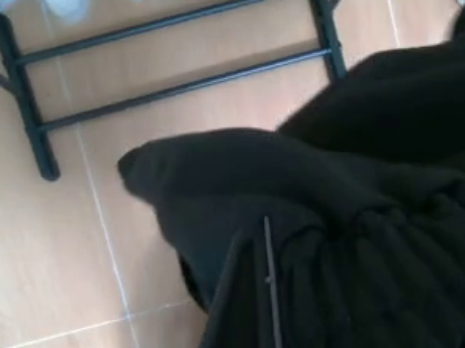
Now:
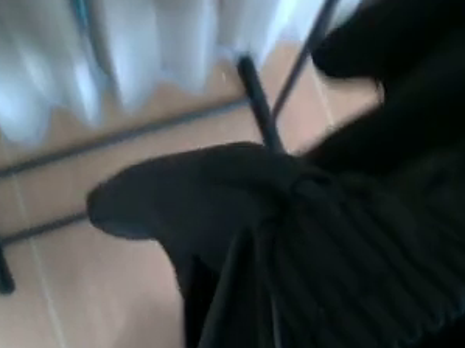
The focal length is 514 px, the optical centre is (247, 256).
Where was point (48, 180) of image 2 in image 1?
[93, 64]
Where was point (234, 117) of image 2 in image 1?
[288, 2]
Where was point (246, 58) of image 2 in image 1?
out of view
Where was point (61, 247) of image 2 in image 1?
[105, 135]
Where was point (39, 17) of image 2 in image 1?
out of view
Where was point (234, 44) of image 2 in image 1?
out of view
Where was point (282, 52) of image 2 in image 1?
out of view
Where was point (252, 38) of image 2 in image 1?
out of view
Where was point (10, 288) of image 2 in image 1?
[55, 174]
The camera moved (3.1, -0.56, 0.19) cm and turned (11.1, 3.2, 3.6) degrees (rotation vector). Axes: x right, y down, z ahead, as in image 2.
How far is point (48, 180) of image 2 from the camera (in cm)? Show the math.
Same point in image 1: (93, 64)
Lens distortion: small
Without the rotation = (93, 64) rotated by (-11.1, -3.2, -3.6) degrees = (61, 179)
Shift in x = 61 − 48 = 13 px
Pixels from centre = 61 − 247 = -186 px
Depth = (focal length × move right − pixels from centre × move ahead) / shift = (514 × 3.1 − (-186) × 0.19) / 13 = (1593.4 − (-35.34)) / 13 = 1628.74 / 13 = 125.3 cm
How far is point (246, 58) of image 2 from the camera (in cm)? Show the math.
Same point in image 1: out of view, so can't triangulate
Estimated depth ≈ 134.5 cm
